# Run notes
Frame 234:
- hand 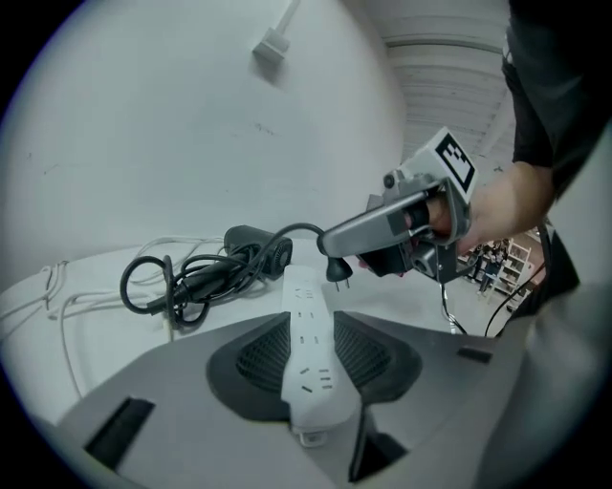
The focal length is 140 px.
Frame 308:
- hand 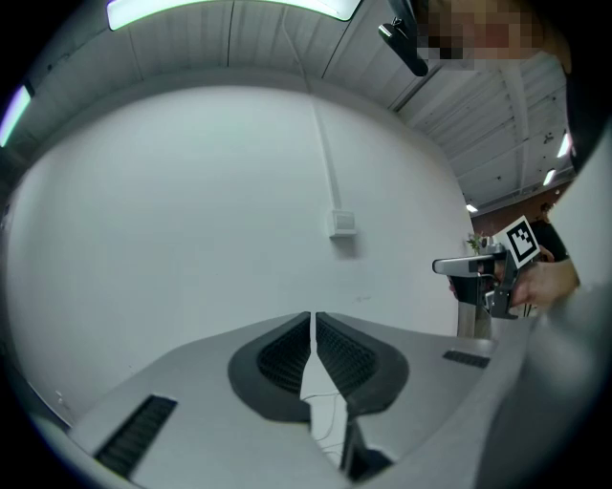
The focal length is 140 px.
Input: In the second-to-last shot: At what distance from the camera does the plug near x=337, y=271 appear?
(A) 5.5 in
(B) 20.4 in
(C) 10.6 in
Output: A
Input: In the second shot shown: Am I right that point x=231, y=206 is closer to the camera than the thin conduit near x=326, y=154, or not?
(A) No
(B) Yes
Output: B
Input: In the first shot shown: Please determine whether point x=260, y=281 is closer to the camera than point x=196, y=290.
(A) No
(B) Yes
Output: A
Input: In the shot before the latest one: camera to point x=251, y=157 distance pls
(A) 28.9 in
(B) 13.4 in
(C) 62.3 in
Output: B
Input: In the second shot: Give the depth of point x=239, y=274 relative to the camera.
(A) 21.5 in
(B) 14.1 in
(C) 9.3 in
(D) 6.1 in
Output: B
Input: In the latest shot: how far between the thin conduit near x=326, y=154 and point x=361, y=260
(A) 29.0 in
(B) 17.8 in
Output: B
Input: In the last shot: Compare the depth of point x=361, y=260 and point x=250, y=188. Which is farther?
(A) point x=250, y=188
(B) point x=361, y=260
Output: B
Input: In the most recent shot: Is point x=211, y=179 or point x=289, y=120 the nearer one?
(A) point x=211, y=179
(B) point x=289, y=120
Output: A
